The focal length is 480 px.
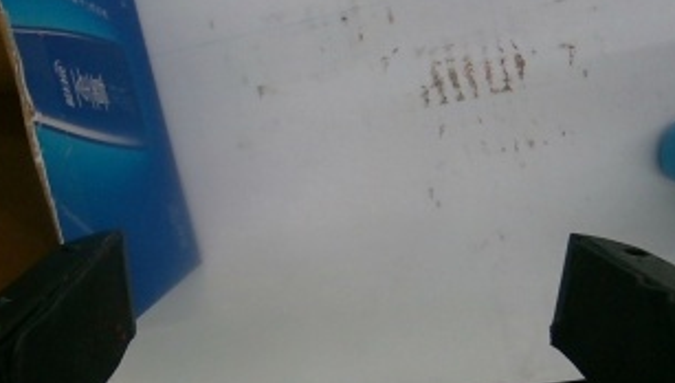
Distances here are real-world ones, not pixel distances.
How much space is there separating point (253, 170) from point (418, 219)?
12.8 centimetres

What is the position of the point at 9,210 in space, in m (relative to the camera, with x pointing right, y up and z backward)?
(-0.211, -0.012, -0.287)

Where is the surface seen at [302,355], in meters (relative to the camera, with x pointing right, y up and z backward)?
(-0.029, -0.131, -0.374)

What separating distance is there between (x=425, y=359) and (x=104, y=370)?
0.329 metres

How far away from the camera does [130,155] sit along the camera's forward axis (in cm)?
27.5

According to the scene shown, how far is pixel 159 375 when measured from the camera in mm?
376

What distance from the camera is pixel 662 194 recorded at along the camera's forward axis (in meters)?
0.359

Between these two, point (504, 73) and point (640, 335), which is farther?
point (504, 73)

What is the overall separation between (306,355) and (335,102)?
0.198 m

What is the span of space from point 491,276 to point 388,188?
103mm

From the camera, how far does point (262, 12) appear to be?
1.123 ft

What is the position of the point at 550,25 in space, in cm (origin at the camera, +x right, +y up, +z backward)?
(14.4, 11.2, -34.5)

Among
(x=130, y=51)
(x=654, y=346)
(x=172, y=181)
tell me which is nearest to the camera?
(x=654, y=346)

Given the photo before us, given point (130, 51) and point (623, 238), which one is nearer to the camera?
point (130, 51)

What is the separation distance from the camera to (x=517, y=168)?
356mm

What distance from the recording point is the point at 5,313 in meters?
0.062

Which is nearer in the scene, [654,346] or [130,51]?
[654,346]

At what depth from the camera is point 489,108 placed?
0.351m

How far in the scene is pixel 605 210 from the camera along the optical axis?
360 mm

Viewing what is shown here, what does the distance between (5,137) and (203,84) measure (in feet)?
0.451

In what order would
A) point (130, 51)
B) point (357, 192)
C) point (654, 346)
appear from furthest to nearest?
point (357, 192), point (130, 51), point (654, 346)

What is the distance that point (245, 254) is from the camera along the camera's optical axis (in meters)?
0.363

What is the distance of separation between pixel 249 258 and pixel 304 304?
0.184 ft
